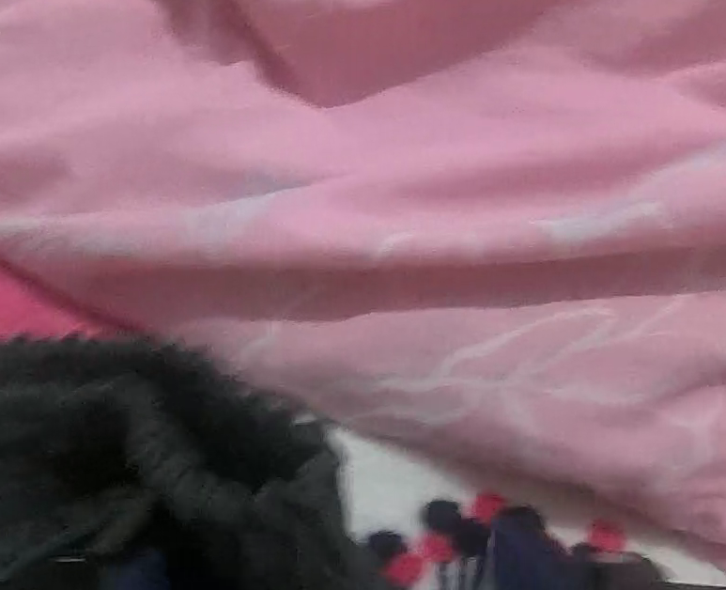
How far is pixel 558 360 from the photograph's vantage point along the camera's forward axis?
0.484ft

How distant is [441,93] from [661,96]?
0.058m

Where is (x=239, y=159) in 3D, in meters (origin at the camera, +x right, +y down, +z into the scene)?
(-0.031, -0.035, 0.178)

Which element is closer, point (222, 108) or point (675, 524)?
point (675, 524)

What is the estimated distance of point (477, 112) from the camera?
177 millimetres

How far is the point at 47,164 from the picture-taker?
0.632ft

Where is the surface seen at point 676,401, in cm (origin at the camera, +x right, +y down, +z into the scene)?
(6.8, 2.2, 14.2)

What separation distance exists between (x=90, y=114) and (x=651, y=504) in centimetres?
18.5

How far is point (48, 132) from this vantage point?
19.7 centimetres

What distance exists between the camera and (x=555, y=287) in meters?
0.152

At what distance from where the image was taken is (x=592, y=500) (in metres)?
0.152

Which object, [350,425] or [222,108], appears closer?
[350,425]

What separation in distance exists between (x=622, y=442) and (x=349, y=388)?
0.062 metres

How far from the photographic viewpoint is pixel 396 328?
156mm

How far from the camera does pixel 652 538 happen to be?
0.480ft

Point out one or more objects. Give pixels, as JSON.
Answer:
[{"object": "bunched waistband", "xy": [45, 458]}]

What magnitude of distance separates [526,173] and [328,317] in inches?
2.21
